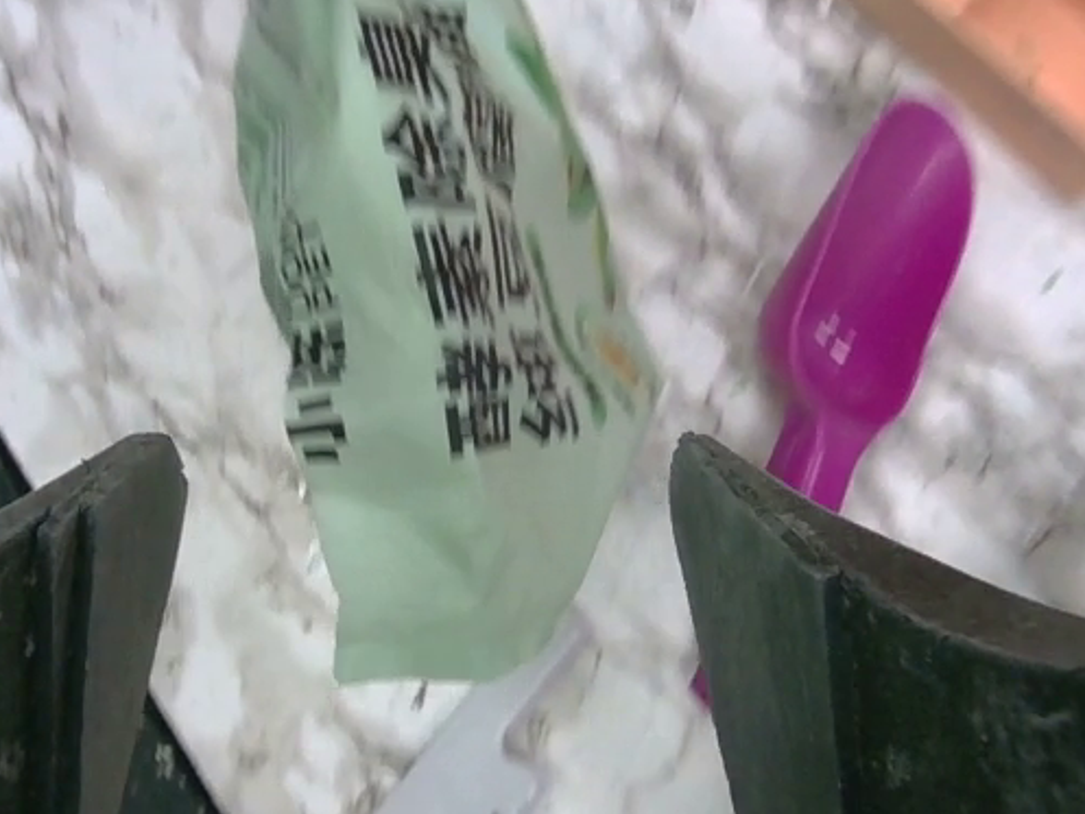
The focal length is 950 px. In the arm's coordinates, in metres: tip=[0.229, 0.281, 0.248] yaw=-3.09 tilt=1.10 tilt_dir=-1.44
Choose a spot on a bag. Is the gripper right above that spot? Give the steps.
Bag: pixel (474, 378)
Spot straight below the gripper: (472, 478)
Gap right in the image ≈ 0.000 m
Gap up in the image ≈ 0.021 m
Image right, in the arm's axes = (cos(yaw), sin(yaw)) = (cos(-3.09), sin(-3.09)) = (-0.999, -0.052)
Image up, in the arm's axes = (-sin(yaw), cos(yaw)) = (0.052, -0.999)
Move = gap right × image right + gap up × image up = 0.000 × (-0.999, -0.052) + 0.021 × (0.052, -0.999) = (0.001, -0.021) m
Target = tip + move = (0.229, 0.281) + (0.001, -0.021) = (0.230, 0.260) m
Distance to move = √(0.001² + (-0.021)²) = 0.021 m
Lined up (within 0.02 m)? 0.021 ≥ 0.02, so no
